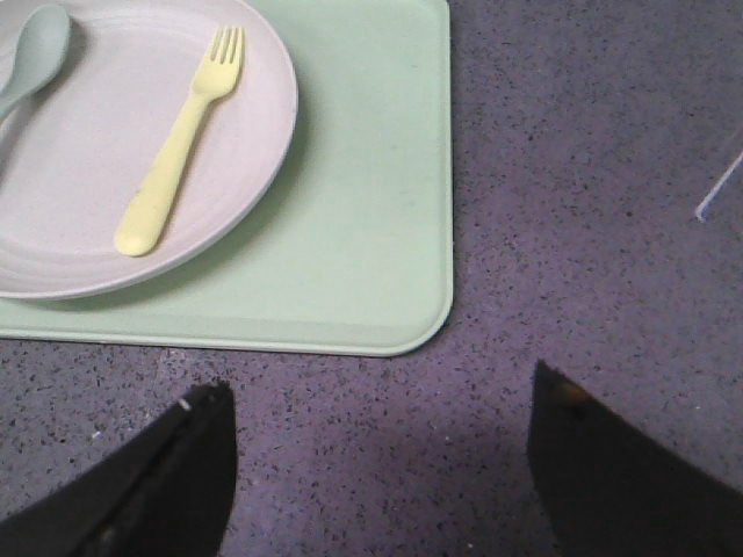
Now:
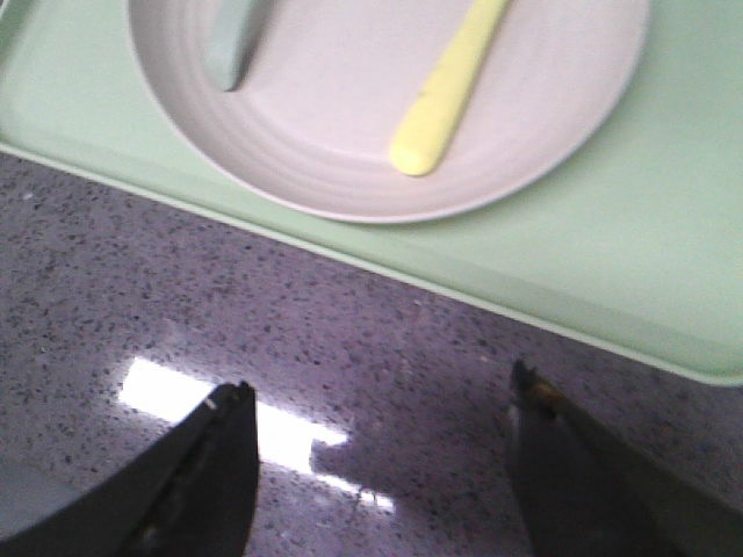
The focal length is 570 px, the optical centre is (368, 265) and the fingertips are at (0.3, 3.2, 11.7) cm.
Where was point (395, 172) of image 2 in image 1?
[122, 257]
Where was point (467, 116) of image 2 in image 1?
[180, 204]
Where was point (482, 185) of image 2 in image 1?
[189, 247]
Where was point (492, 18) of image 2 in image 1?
[193, 127]
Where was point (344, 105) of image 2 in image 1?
[74, 214]
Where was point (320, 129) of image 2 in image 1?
[54, 237]
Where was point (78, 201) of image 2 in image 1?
out of view
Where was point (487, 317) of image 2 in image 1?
[218, 357]
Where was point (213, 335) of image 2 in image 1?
out of view
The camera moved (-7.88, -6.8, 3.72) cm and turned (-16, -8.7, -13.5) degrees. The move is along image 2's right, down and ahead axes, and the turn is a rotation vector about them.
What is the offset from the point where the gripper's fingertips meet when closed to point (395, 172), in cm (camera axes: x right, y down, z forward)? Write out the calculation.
Same point in image 1: (122, 257)
Lens distortion: small
With the camera's turn undone = (122, 257) rotated by (16, 8.7, 13.5) degrees = (235, 50)
Disparity in x = 235 - 395 = -160 px
Pixels from centre = 235 - 368 = -133 px
Depth = (focal length × move right - pixels from centre × move ahead) / disparity = (570 × (-7.88) - (-133) × 3.72) / (-160) = (-4491.6 - (-494.76)) / (-160) = -3996.84 / (-160) = 25.0 cm
Right of the camera = (x - centre x) × depth / focal length = (395 - 368) × 25.0 / 570 = 1.2 cm
Down from the camera = (y - centre y) × depth / focal length = (172 - 265) × 25.0 / 570 = -4.1 cm
From the fingertips = (right, down, depth) - fingertips = (1.2, -4.1, 25.0) - (0.3, 3.2, 11.7) = (0.9, -7.3, 13.3) cm
Would the fingertips close on that exact spot? no
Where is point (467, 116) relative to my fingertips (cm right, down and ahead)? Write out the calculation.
Same point in image 1: (180, 204)
Lens distortion: small
With the camera's turn undone = (180, 204) rotated by (16, 8.7, 13.5) degrees = (300, 5)
Disparity in x = 300 - 467 = -167 px
Pixels from centre = 300 - 368 = -68 px
Depth = (focal length × move right - pixels from centre × move ahead) / disparity = (570 × (-7.88) - (-68) × 3.72) / (-167) = (-4491.6 - (-252.96)) / (-167) = -4238.64 / (-167) = 25.4 cm
Right of the camera = (x - centre x) × depth / focal length = (467 - 368) × 25.4 / 570 = 4.4 cm
Down from the camera = (y - centre y) × depth / focal length = (116 - 265) × 25.4 / 570 = -6.6 cm
From the fingertips = (right, down, depth) - fingertips = (4.4, -6.6, 25.4) - (0.3, 3.2, 11.7) = (4.1, -9.8, 13.7) cm
Would the fingertips close on that exact spot? no
